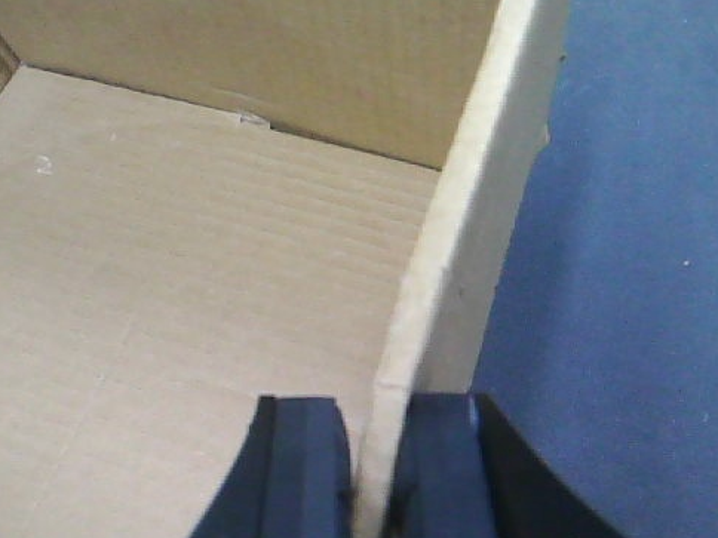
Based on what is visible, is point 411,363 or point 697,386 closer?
point 411,363

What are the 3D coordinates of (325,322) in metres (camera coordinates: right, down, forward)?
(-0.014, 0.023, 0.311)

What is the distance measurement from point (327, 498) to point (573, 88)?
58.3 centimetres

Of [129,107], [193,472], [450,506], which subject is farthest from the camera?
[129,107]

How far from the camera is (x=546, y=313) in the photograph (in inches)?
19.30

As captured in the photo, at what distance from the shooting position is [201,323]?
319 mm

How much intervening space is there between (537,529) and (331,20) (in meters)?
0.233

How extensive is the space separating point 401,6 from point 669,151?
13.09 inches

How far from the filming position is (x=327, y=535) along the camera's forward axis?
0.260ft

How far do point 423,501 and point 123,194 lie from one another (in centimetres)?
30.1

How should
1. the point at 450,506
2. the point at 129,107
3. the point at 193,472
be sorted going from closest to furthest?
the point at 450,506 → the point at 193,472 → the point at 129,107

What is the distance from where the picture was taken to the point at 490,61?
108 mm

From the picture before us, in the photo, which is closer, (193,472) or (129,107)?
(193,472)

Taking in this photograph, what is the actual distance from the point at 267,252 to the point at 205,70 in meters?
0.091

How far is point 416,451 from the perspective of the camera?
0.097 meters

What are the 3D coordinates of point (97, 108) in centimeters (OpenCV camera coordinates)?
(-13.6, -8.3, 38.0)

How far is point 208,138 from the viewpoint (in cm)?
36.0

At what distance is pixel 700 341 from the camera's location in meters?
0.465

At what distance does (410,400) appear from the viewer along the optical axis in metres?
0.110

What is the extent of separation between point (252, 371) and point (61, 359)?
86mm

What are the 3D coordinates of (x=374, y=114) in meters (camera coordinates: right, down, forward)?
(0.007, -0.068, 0.319)

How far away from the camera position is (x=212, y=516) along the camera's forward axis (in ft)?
0.272

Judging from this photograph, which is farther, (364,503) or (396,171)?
(396,171)
